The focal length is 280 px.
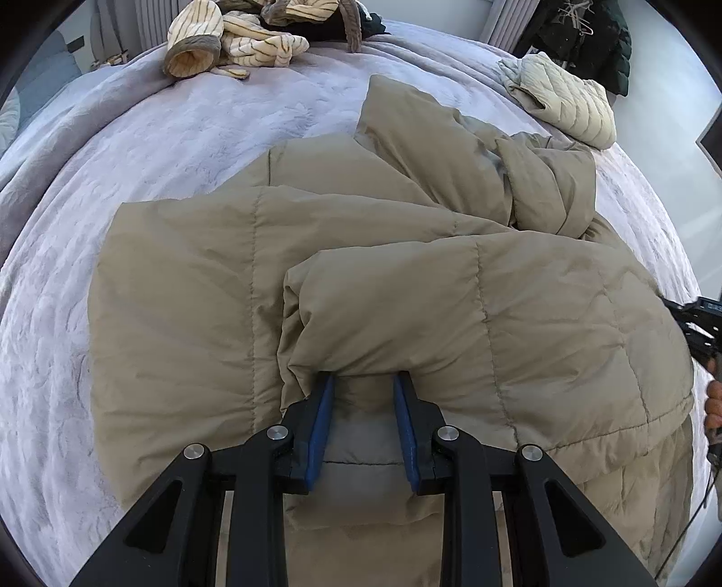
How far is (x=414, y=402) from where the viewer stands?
92 mm

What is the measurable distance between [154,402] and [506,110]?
54.1cm

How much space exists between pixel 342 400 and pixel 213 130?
0.294 m

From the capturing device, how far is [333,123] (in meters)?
0.232

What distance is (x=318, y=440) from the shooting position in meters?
0.078

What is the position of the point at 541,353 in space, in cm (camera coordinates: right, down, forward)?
(7.8, 2.0, 10.4)

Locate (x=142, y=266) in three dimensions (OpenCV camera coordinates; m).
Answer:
(-0.109, -0.020, 0.105)

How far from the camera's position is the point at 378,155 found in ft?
0.468

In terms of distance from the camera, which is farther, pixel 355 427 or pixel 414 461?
pixel 355 427

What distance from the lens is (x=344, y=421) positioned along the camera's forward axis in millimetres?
103

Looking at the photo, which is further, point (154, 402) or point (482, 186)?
point (482, 186)

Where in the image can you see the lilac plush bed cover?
(135, 135)

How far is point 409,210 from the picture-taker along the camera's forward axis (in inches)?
4.80

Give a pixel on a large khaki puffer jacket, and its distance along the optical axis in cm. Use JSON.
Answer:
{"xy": [216, 279], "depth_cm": 11.4}

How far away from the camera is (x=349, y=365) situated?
10.7 centimetres

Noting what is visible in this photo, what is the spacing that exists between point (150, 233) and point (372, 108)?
0.150 meters

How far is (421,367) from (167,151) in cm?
30.9

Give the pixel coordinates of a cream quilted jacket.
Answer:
(563, 102)

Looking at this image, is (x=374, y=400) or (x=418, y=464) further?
(x=374, y=400)

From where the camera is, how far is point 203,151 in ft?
0.670
